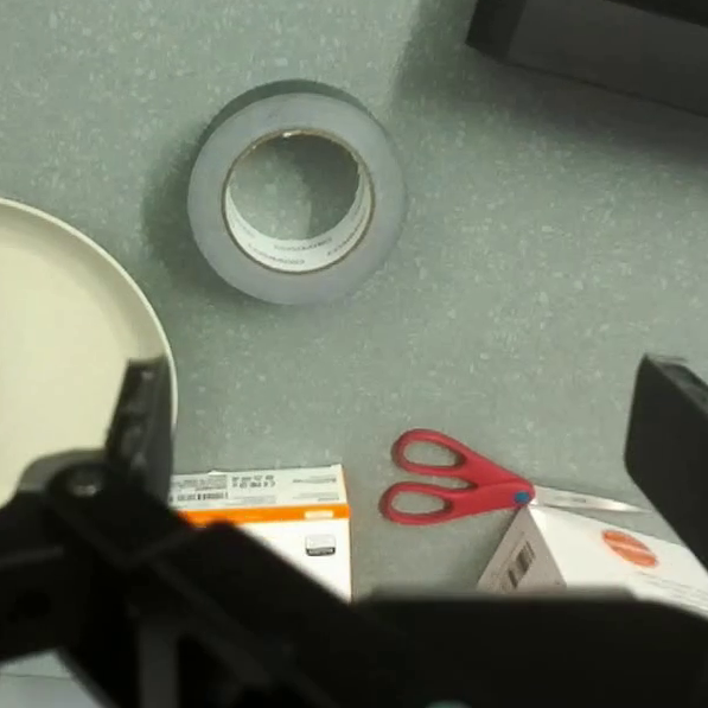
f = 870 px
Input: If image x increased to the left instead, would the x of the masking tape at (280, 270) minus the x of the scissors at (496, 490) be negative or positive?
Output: Positive.
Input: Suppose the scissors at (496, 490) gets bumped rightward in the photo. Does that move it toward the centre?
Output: No.
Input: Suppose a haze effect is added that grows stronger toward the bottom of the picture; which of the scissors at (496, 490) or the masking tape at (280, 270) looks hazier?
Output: The scissors.
